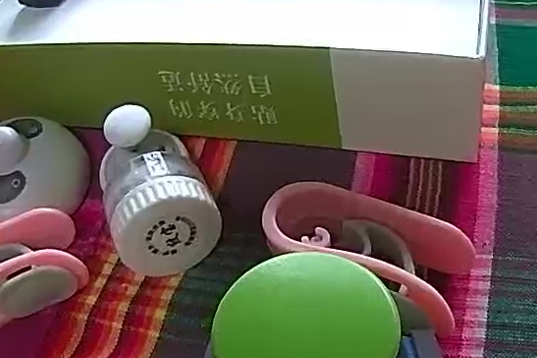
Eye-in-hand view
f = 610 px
[request] To reach the small white jar, does the green-topped white knob need to go left or right, judging by the image?
[reply] left
[request] Looking at the gripper camera image, is the small white jar narrower than 2 in? Reply YES or NO.
[reply] YES
[request] Quick one: in the image, is the small white jar down or up from the green-topped white knob?
[reply] up
